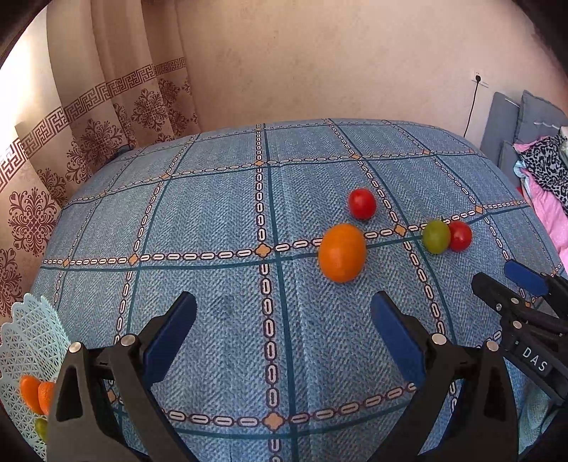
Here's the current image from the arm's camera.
Q: the depth at point (238, 48) in m?
A: 0.643 meters.
Q: dist point (401, 271) to point (357, 414) in m?
A: 0.112 meters.
Q: Estimate how far from the lens point (357, 414) is. I need it in m.
A: 0.092 meters.
Q: Who is nearer to the camera, point (375, 289) or point (310, 143)?
A: Point (375, 289).
